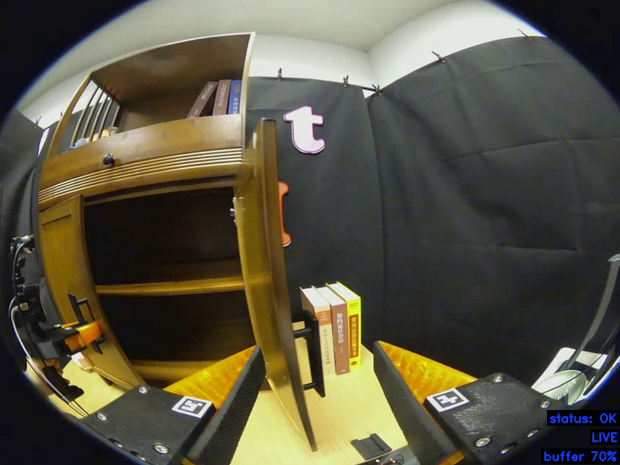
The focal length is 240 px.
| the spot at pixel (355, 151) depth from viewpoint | 42.2 in |
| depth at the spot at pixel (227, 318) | 29.8 in |
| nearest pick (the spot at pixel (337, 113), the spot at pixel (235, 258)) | The spot at pixel (235, 258) |
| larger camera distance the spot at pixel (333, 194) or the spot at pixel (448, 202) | The spot at pixel (333, 194) |
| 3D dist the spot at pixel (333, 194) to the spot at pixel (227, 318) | 29.4 in |
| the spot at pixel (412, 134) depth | 36.8 in |
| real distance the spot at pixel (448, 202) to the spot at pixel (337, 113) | 29.3 in |
